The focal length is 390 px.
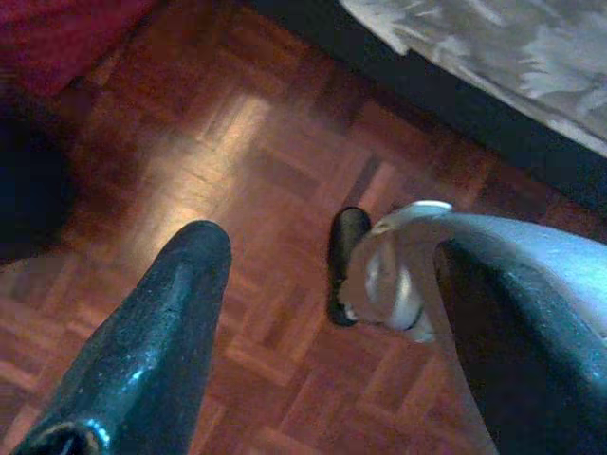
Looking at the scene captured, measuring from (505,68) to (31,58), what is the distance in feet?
1.840

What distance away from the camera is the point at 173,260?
0.245 feet

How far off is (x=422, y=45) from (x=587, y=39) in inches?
5.92

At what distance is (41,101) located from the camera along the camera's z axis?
59.2 centimetres

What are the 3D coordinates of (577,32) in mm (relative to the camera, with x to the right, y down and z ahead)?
(224, -162, 312)

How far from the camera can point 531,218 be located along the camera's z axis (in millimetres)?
651

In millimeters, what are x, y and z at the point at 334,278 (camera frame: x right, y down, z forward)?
(48, 75, 602)

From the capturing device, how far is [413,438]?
0.682 metres

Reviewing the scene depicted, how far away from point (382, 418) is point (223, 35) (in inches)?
27.13

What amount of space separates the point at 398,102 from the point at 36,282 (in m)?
0.657

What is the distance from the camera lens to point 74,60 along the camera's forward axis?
538 millimetres

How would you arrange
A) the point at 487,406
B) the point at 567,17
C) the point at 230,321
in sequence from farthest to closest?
the point at 230,321, the point at 567,17, the point at 487,406

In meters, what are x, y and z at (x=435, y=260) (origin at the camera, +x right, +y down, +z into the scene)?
(0.036, 0.008, 0.104)

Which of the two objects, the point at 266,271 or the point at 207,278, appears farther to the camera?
the point at 266,271

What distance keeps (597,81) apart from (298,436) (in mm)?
650

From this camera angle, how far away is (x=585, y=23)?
0.301 meters

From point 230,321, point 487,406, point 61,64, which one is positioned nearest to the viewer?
point 487,406

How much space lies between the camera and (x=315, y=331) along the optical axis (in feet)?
2.128

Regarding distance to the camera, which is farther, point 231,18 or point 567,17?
point 231,18

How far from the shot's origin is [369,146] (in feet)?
2.055

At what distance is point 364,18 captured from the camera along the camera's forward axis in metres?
0.410

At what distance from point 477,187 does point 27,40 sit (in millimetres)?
665

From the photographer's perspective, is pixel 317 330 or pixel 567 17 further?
pixel 317 330
